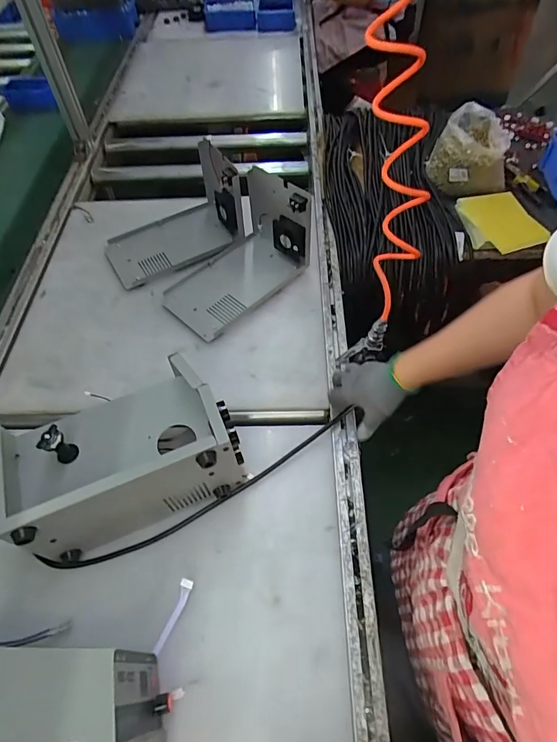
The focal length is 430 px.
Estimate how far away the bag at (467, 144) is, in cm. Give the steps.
Edges: (468, 102), (467, 196)
Real span ≈ 22.4 cm
Span in the image = √((468 - 467)² + (196 - 102)²) = 94 px
Distance = focal length × real span / span in the image = 430 × 22.4 / 94 = 102.5 cm
